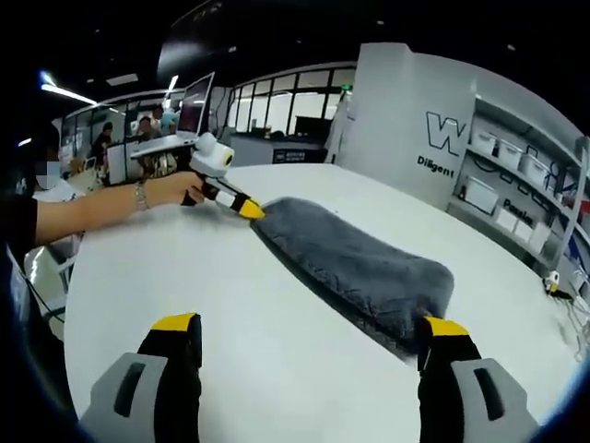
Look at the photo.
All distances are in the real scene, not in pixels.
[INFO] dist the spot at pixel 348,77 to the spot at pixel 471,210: 314.4 centimetres
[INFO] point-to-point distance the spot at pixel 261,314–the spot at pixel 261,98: 602.1 centimetres
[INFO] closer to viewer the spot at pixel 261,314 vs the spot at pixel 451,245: the spot at pixel 261,314
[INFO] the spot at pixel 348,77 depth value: 280.4 centimetres
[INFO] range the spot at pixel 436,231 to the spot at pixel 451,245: 8.4 centimetres
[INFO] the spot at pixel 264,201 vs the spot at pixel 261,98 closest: the spot at pixel 264,201
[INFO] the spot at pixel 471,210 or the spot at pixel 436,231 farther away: the spot at pixel 471,210
